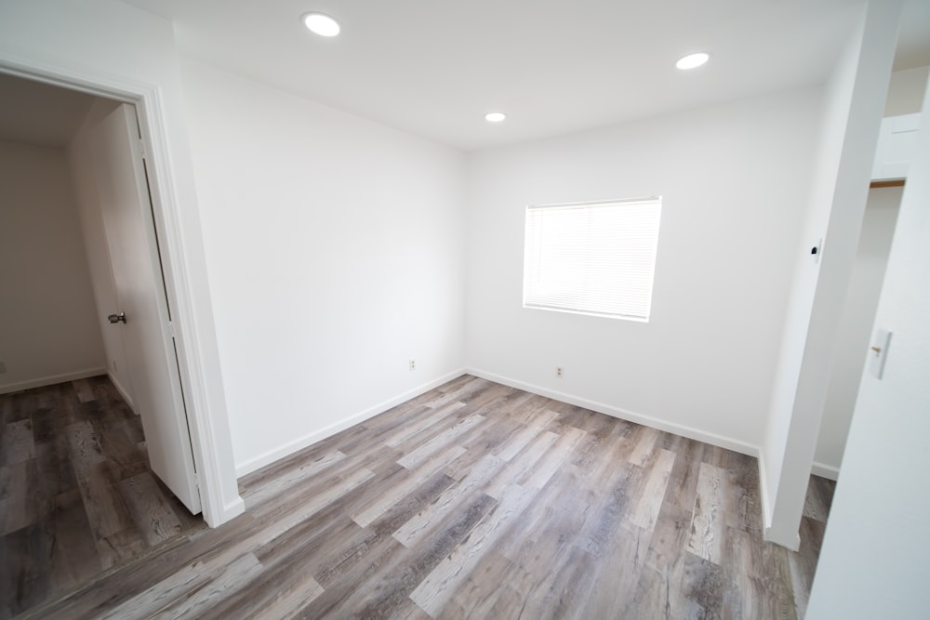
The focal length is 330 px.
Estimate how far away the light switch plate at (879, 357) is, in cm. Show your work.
Opposite edges: (884, 329), (873, 376)
Physical size: about 12.5 cm
Apparent size = sqrt((884 - 873)^2 + (376 - 329)^2) = 48 px
Distance from the camera = focal length * physical size / apparent size = 330 * 12.5 / 48 = 85.9 cm
